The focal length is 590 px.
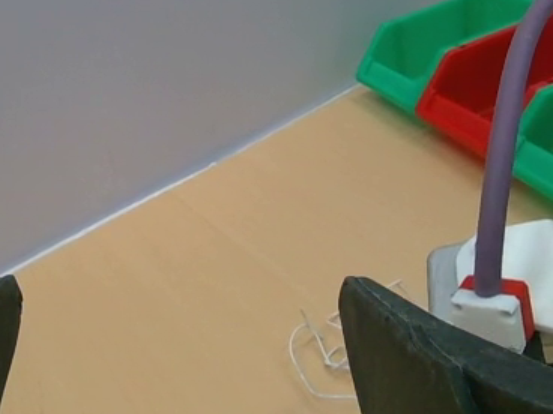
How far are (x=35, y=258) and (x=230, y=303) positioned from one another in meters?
0.238

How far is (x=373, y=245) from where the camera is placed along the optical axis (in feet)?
1.675

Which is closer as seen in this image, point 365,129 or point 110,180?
point 110,180

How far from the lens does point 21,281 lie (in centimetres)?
55.8

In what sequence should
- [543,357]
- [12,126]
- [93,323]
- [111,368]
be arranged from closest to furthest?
[543,357], [111,368], [93,323], [12,126]

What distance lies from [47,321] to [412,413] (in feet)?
1.519

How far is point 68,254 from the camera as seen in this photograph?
0.581m

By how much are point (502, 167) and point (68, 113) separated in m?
0.465

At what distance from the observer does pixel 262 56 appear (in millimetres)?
664

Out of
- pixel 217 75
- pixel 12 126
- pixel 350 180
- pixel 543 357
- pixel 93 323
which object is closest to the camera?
pixel 543 357

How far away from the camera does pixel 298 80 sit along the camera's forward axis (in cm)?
70.7

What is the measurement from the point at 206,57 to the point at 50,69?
168 mm

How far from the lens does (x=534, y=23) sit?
20.1 cm

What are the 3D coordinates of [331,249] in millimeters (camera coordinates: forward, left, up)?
(514, -46, -37)

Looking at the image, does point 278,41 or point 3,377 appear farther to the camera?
point 278,41

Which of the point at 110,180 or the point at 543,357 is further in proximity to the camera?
the point at 110,180

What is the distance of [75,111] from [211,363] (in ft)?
0.940

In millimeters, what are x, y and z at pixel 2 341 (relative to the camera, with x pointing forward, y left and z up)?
(130, 64, -32)

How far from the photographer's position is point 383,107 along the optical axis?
0.701 meters

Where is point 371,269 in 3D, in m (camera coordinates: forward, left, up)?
(0.487, -0.075, -0.051)

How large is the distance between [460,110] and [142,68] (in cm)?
30.9

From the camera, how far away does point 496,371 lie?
0.088 meters

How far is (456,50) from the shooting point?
599mm
